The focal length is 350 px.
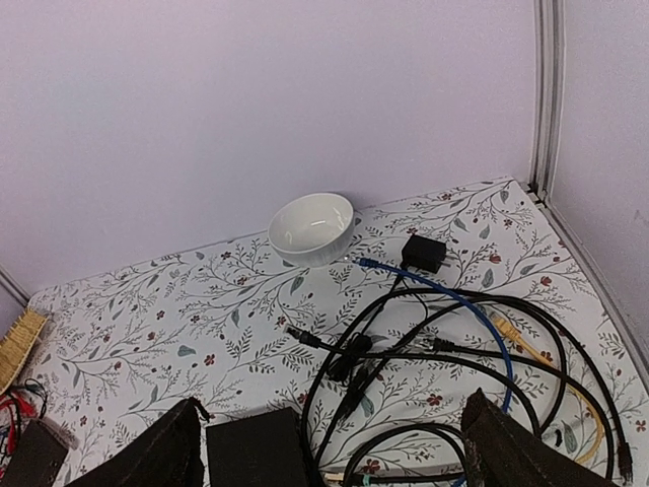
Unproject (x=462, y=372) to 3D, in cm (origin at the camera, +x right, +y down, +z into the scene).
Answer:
(14.0, 13.4, 32.0)

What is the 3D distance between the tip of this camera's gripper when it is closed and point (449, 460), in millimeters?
249

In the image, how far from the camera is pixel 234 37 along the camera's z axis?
364 mm

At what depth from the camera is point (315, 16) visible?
354 millimetres

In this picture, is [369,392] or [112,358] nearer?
[369,392]

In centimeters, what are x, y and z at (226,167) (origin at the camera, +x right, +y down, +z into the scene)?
(-14.8, -11.0, 49.1)

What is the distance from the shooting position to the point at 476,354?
0.33m

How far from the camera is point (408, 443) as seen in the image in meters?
0.28

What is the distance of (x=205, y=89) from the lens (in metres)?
0.41

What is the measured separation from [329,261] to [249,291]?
0.13 metres

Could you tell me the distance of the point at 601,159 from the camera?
1.123ft

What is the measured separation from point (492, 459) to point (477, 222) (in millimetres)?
437

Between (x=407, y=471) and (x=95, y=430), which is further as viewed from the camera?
(x=95, y=430)

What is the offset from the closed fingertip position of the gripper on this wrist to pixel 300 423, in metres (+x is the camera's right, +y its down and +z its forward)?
(-0.028, 0.133, 0.227)

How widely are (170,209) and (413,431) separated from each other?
480 mm

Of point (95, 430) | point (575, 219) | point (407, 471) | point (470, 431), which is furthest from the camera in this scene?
point (575, 219)

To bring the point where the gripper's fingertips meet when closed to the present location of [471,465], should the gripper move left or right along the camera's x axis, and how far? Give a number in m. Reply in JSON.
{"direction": "right", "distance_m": 0.041}

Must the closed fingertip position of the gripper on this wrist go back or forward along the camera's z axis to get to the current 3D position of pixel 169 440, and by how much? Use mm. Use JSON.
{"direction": "back", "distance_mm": 21}

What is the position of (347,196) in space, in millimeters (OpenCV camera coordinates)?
(32, -72, 536)

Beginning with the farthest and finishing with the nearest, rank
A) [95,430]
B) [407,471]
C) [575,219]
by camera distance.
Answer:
[575,219]
[95,430]
[407,471]

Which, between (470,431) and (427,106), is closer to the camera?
(470,431)

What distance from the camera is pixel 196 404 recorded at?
36.6cm

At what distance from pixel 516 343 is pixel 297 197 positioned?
37.2 centimetres

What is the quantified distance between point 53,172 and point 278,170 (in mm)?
405

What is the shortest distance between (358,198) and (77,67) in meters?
0.48

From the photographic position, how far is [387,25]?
1.196 ft

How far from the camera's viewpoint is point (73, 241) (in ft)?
1.86
